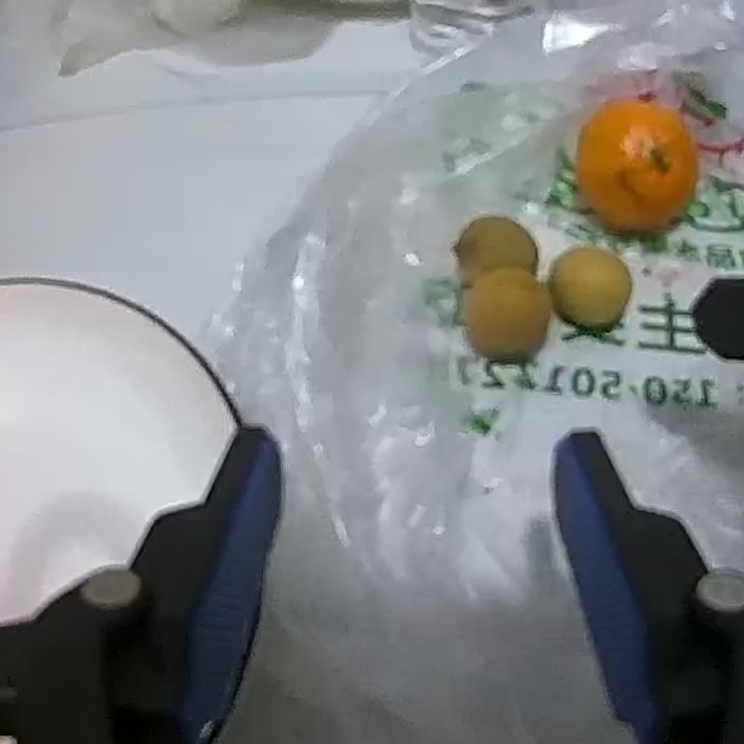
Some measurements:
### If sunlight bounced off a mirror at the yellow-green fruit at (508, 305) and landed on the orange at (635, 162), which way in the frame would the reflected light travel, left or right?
right

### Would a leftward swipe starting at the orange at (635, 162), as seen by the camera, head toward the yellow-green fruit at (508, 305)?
yes

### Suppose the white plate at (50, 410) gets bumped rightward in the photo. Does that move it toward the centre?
yes

